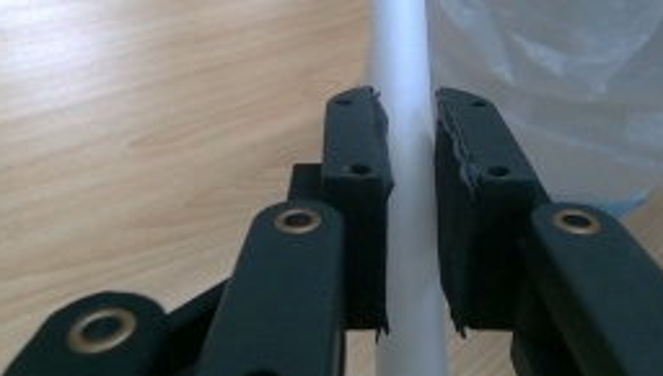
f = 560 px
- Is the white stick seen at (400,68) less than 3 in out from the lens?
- no
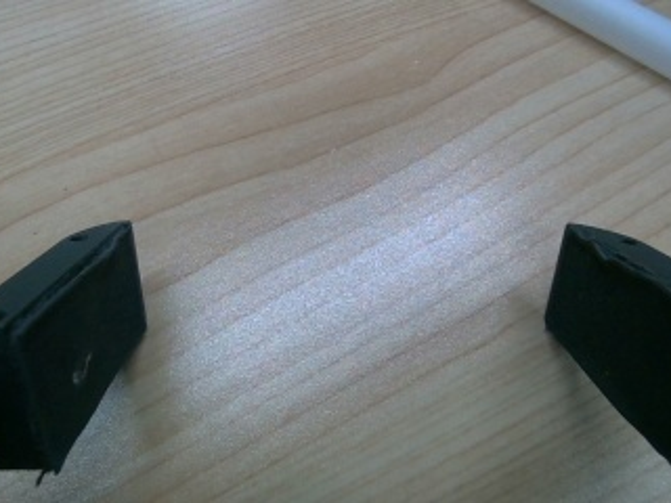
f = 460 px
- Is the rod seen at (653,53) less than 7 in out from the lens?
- yes
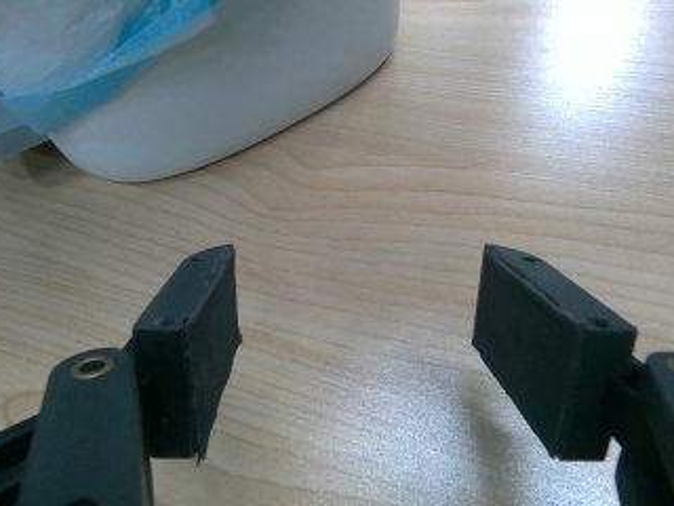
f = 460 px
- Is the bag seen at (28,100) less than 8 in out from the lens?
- yes
